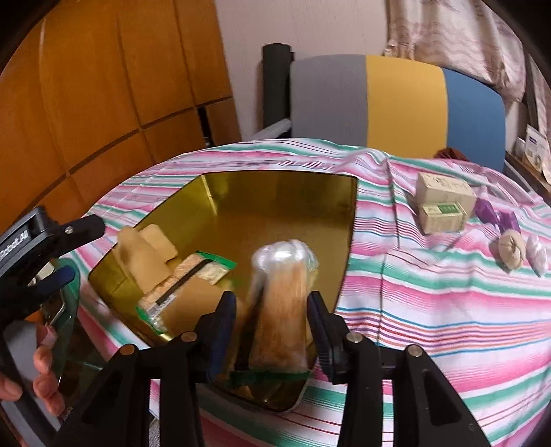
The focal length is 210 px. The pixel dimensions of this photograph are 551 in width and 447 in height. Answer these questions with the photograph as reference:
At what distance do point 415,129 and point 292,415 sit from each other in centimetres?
101.4

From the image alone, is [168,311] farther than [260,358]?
Yes

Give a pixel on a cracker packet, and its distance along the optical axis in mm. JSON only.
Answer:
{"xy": [186, 279], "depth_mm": 198}

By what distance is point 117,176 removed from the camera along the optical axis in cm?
67.7

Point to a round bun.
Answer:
(513, 248)

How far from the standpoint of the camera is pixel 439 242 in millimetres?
213

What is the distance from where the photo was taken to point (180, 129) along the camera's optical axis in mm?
914

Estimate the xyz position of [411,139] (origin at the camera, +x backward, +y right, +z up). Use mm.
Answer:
(-691, 611, 438)

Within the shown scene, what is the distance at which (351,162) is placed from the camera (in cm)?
37.0

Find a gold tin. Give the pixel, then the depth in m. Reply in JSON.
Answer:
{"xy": [275, 196], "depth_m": 0.340}

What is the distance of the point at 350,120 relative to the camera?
791 millimetres

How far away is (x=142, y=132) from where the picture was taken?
725 mm

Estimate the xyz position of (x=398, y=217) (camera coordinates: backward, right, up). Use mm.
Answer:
(-250, 175, 32)

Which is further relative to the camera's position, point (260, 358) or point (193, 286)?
point (193, 286)

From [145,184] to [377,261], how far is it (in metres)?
0.64

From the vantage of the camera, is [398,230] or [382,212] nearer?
[398,230]

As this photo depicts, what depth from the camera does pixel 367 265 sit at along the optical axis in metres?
0.20

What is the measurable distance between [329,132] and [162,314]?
3.214 feet

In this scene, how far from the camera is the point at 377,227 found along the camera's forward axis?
0.25 m

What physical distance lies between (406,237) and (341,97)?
84.3cm
